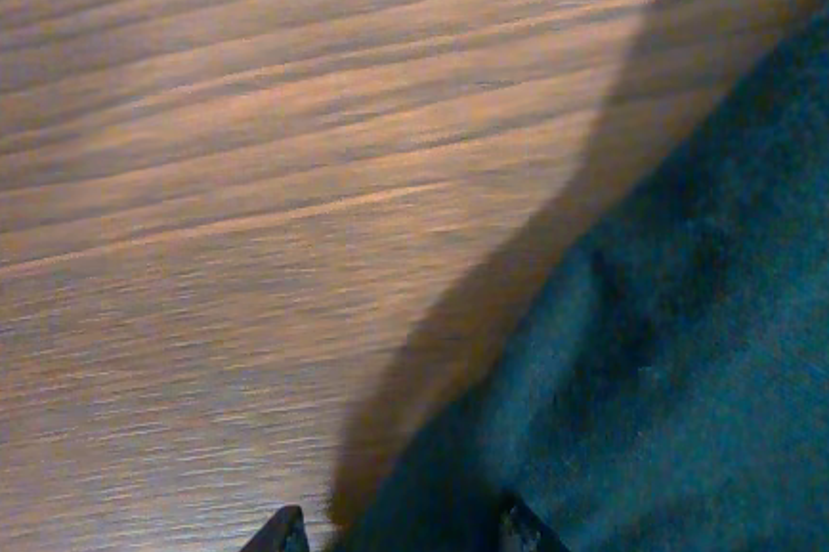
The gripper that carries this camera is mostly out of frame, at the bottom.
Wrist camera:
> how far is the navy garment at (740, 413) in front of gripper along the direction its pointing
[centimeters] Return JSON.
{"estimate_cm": 0.6}
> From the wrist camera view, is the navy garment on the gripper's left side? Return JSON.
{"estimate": false}
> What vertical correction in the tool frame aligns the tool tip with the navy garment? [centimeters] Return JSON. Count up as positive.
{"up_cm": 1.9}
